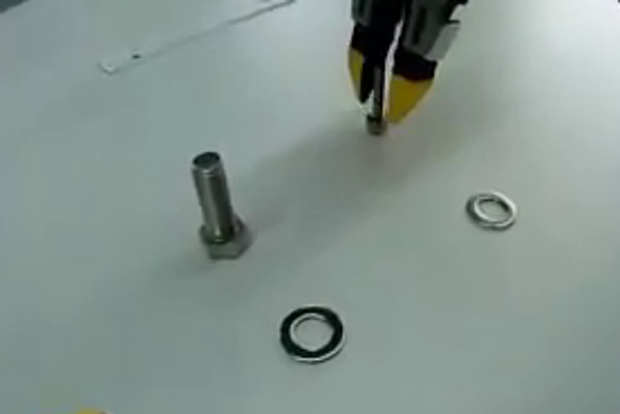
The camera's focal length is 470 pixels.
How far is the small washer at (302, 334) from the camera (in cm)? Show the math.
Physical size ≈ 3.4 cm
Edge pixels: (280, 334), (343, 334)
Apparent size = 343 − 280 = 63 px
Distance = focal length × physical size / apparent size = 470 × 3.4 / 63 = 25.4 cm
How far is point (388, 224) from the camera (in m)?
0.310
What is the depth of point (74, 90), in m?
0.451
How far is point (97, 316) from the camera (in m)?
0.249
